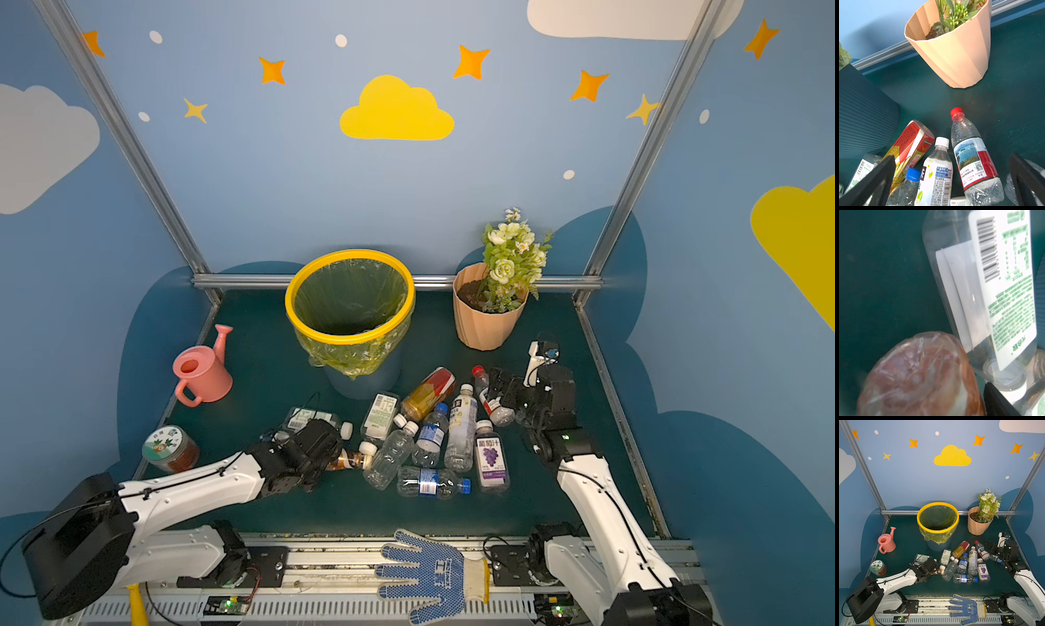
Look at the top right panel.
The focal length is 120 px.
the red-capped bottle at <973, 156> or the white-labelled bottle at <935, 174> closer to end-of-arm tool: The red-capped bottle
